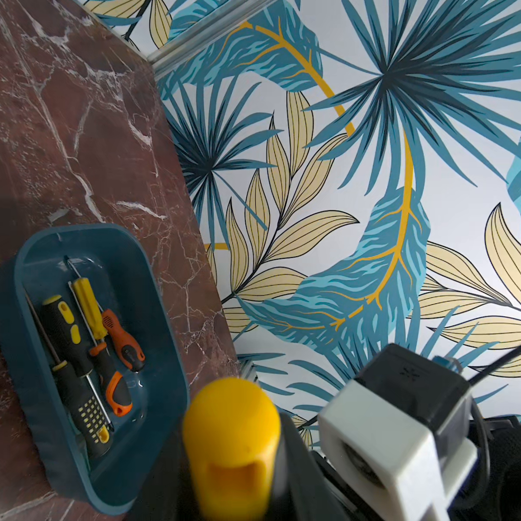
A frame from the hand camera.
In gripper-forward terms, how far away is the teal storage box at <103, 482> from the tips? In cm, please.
10.2
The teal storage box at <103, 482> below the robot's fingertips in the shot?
yes
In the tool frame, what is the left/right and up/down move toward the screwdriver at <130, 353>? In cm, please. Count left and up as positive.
12.5, -16.9
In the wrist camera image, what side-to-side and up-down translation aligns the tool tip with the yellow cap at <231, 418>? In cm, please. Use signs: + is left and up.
0.0, 2.9
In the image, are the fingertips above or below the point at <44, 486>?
above
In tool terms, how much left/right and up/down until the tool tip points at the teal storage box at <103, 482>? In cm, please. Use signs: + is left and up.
12.7, -22.6
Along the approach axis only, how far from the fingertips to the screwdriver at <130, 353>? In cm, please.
20.8
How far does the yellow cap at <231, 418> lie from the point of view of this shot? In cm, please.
6.5
